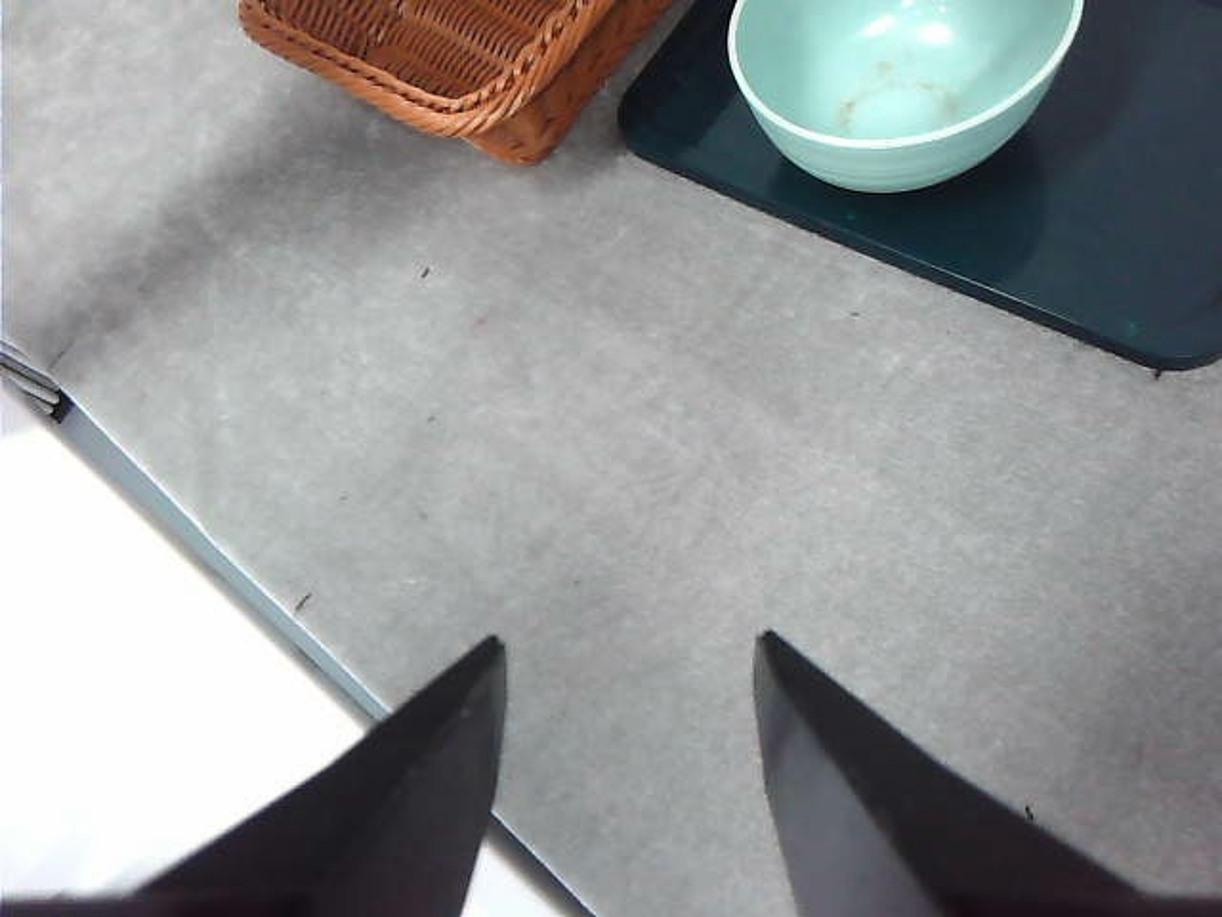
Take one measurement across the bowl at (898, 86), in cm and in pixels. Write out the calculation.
True size ≈ 10.0 cm
Edge pixels: (741, 97), (1043, 97)
Size in pixels = 1043 − 741 = 302 px
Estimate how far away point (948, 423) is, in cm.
30.5
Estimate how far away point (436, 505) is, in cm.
35.3
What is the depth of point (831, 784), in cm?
8.7
